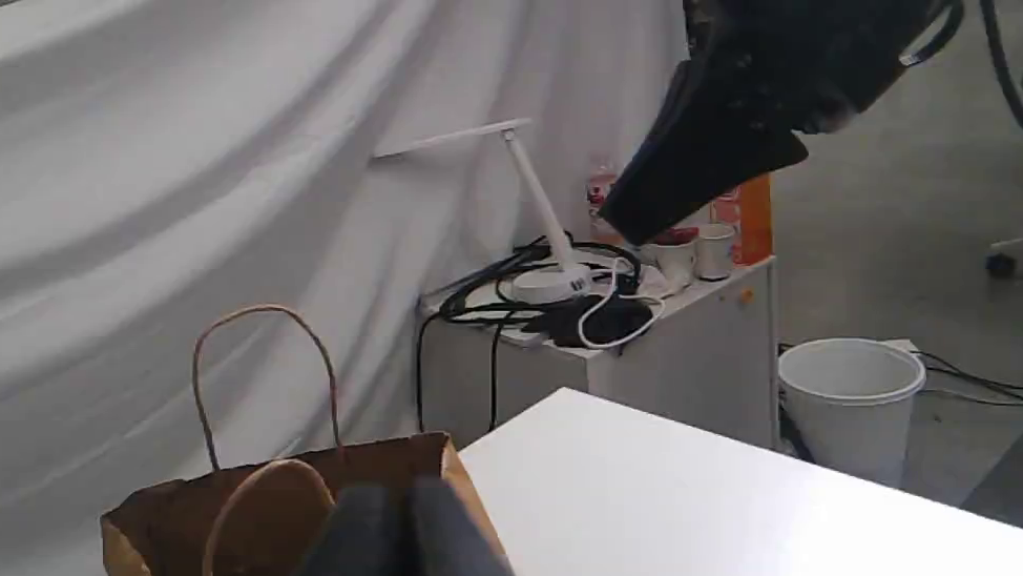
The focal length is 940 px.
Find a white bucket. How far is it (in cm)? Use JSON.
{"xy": [853, 379], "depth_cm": 214.0}
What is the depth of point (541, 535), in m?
0.872
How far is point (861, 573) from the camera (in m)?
0.761
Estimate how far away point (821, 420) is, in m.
2.016
